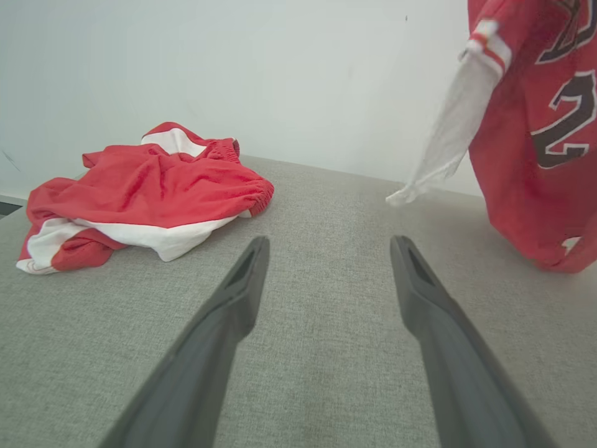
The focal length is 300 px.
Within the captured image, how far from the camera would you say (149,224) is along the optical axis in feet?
0.814

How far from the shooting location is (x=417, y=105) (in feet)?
1.912

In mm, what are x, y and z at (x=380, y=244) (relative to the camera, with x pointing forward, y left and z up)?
(299, -84, -21)

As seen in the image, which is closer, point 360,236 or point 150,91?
point 360,236

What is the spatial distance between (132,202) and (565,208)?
38.6 cm

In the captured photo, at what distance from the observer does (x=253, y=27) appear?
56.6cm

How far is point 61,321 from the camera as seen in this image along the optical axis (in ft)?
0.691

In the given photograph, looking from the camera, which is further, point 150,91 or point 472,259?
point 150,91

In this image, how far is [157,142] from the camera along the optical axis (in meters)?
0.407

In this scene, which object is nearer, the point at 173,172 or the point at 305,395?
the point at 305,395

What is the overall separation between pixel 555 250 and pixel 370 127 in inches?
16.98

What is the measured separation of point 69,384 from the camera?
179mm

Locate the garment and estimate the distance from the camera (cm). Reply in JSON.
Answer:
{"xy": [581, 124], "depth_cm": 18.6}

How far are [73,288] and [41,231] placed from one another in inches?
2.04

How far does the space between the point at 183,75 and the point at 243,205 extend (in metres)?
0.469

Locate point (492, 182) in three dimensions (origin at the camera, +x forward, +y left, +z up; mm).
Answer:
(264, -180, 40)

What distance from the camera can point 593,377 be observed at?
196 millimetres

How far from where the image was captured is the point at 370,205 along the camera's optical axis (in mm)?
372
